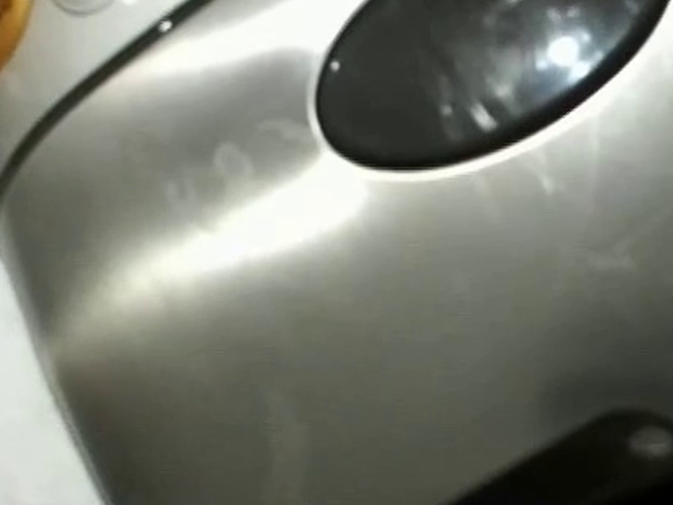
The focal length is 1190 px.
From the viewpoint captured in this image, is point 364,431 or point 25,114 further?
point 25,114

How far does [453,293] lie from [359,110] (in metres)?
0.031

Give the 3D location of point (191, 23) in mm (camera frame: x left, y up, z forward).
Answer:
(22, 35, 192)

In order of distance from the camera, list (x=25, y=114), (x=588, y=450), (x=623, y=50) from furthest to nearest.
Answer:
(x=25, y=114), (x=623, y=50), (x=588, y=450)

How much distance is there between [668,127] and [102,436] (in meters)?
0.106

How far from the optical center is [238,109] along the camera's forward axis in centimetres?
18.9

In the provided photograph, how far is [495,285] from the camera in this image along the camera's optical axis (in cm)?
17.7

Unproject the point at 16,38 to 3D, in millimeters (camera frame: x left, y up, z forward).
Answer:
(51, 36, 213)

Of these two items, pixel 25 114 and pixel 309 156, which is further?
pixel 25 114

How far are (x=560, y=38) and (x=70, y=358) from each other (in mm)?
96

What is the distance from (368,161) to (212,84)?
1.09 inches

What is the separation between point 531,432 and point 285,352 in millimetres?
40

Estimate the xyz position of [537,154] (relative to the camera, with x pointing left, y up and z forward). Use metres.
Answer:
(-0.029, 0.014, 0.173)

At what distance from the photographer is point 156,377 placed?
0.646ft

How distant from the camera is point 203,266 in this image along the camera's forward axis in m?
0.191

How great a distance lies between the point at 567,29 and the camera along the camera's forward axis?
171 millimetres

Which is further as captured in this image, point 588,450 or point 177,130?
point 177,130

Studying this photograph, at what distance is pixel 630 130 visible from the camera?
170mm

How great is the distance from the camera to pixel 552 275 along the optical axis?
0.175 m

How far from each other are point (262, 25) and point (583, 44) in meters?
0.050

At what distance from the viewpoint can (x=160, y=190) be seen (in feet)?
0.636

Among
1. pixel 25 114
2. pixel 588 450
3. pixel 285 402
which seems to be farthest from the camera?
pixel 25 114

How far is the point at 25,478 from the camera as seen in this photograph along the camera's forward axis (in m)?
0.431
